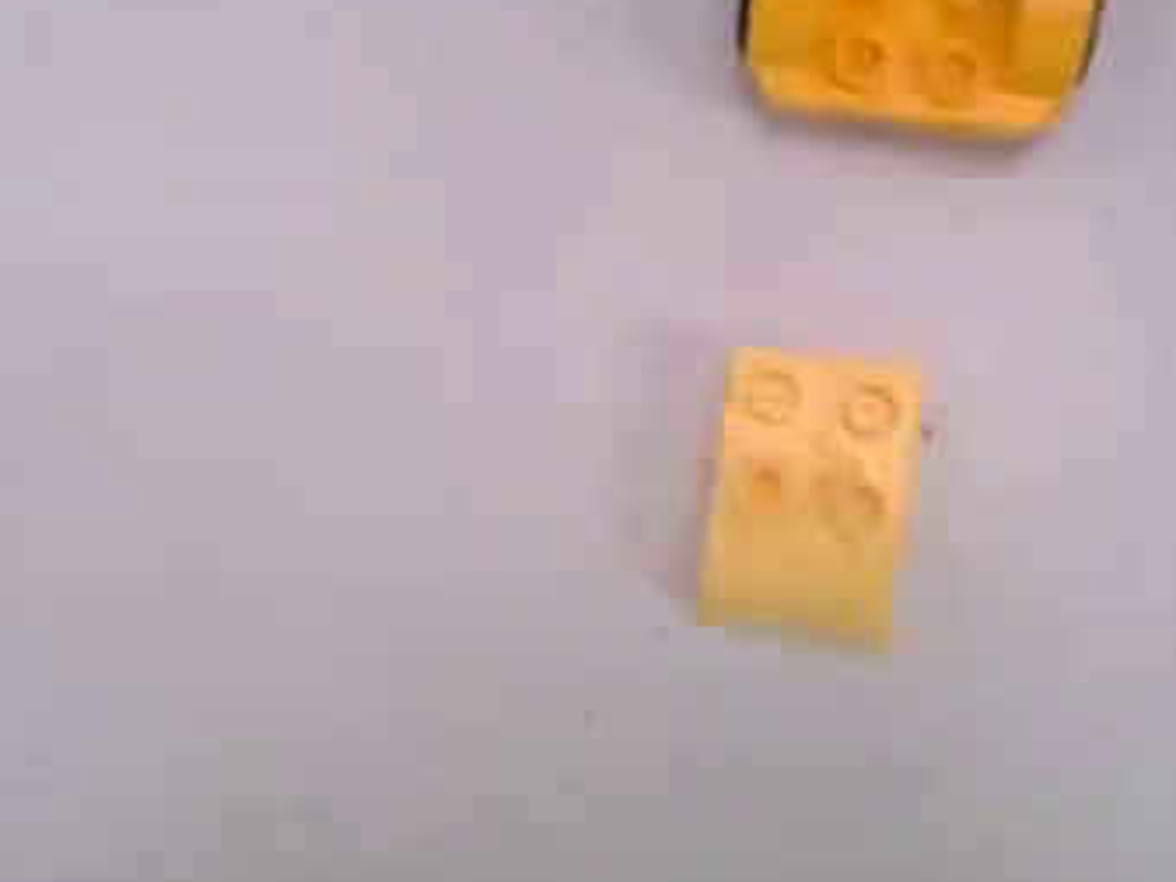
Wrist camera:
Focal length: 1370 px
<question>Determine the physical width of the yellow block at (817,432). Answer in centimetres. Digits only.</question>
<answer>3.1</answer>
<question>I'd like the real length of the yellow block at (817,432), please. Answer in centimetres. Digits only.</question>
<answer>4.4</answer>
<question>Compute the depth of the yellow block at (817,432) in camera coordinates. Answer in centimetres. Digits only.</question>
<answer>22.6</answer>
